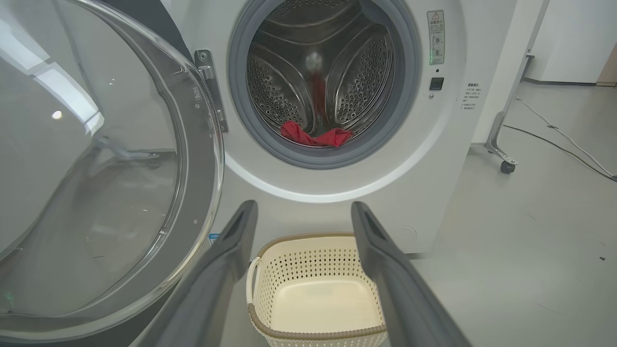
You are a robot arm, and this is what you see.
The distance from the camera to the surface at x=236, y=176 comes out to 447 millimeters.
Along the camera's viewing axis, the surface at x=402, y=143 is 436 millimeters out.
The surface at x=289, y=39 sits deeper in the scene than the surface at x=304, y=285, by 94 millimeters.
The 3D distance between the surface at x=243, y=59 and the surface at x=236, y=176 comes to 206 millimeters.
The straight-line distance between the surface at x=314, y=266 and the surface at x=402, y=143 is 325 millimeters.
